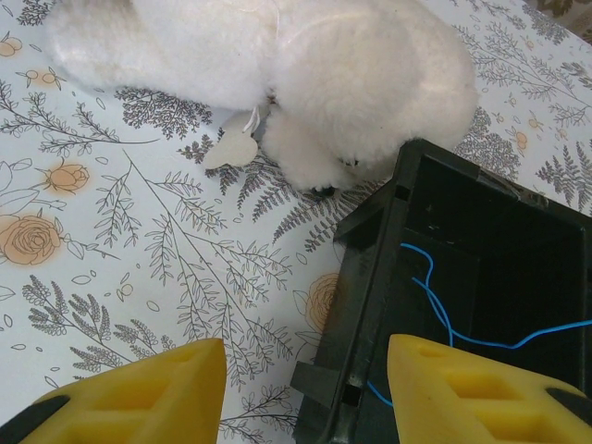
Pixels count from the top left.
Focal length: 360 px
Along the line the hand is pointing, how far ahead of the fingertips does the black bin at pixel (x=509, y=249) lie? Roughly is fine. 131 millimetres.
Operator check: the black bin at pixel (x=509, y=249) left or right of TCP? Right.
How deep is the white plush toy at pixel (x=368, y=76) relative to the fingertips, in the gripper's pointing direction? Roughly is fine. 87 millimetres.
Which way must you shift to be aligned with the white plush toy at pixel (x=368, y=76): left or right? Right.
